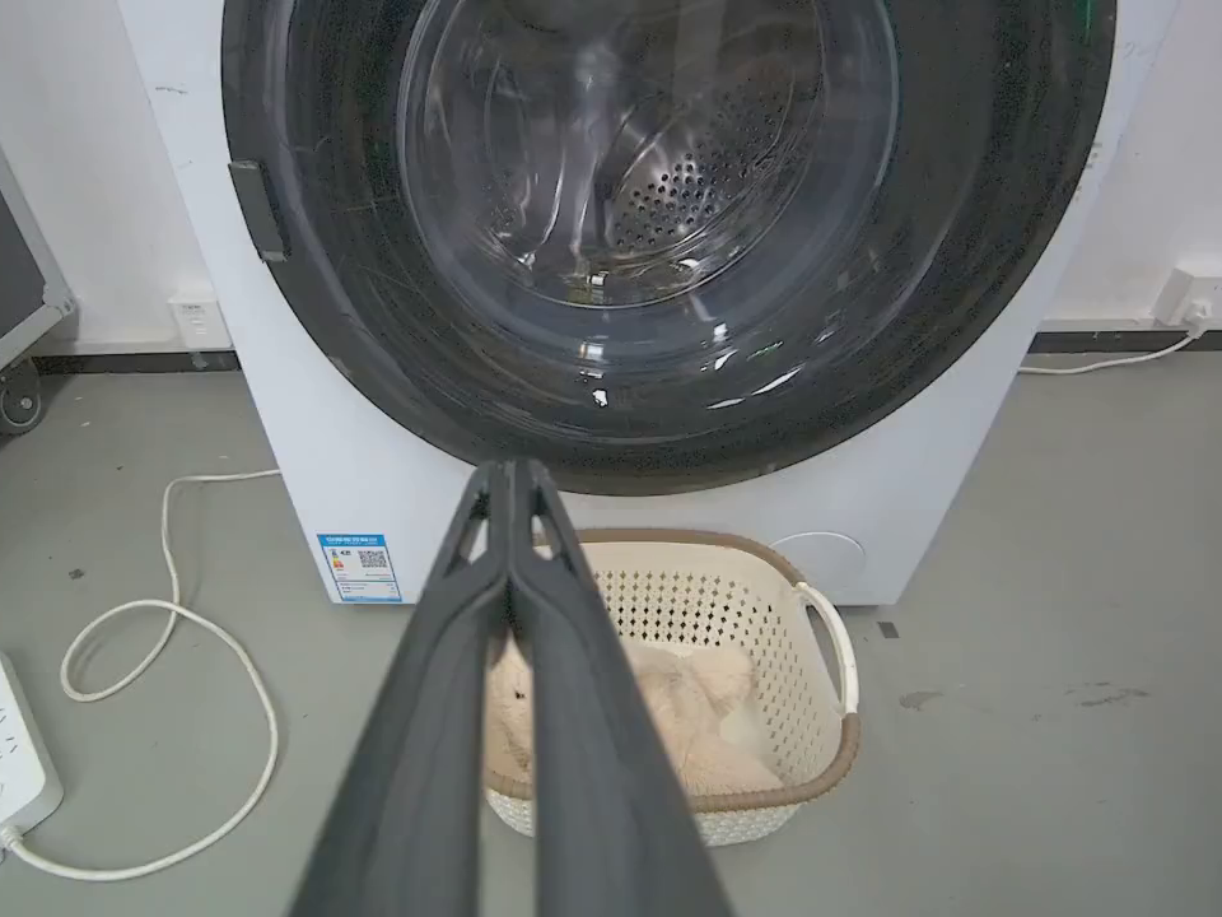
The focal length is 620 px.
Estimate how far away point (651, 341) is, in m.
0.494
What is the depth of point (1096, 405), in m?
0.927
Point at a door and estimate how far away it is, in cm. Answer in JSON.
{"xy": [330, 255], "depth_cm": 40.6}
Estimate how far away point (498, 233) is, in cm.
45.9
